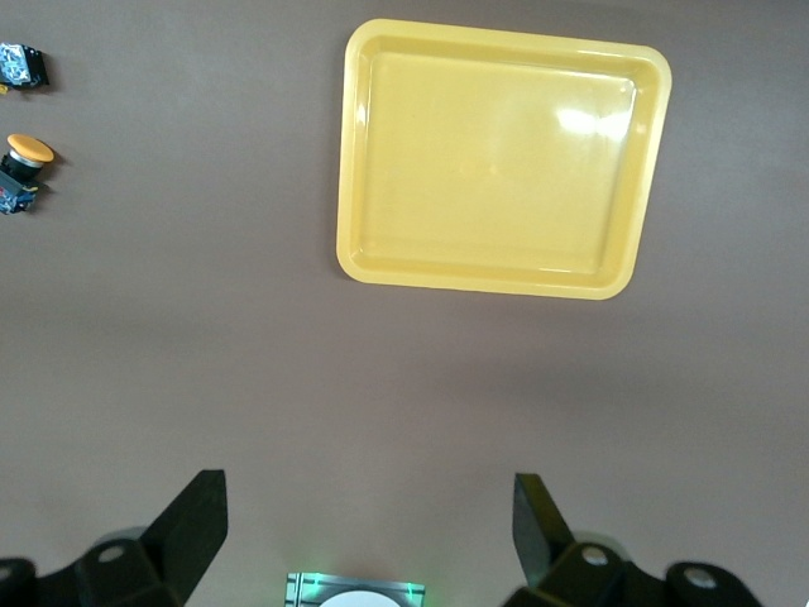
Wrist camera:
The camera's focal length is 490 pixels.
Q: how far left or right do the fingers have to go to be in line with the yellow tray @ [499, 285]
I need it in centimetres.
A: Right by 12 cm.
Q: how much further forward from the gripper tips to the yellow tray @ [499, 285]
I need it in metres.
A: 0.40 m.
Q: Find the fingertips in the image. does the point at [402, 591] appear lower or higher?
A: Lower.
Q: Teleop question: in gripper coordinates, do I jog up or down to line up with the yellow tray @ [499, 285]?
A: Up.
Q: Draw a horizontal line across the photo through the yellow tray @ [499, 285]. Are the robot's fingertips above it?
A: No.
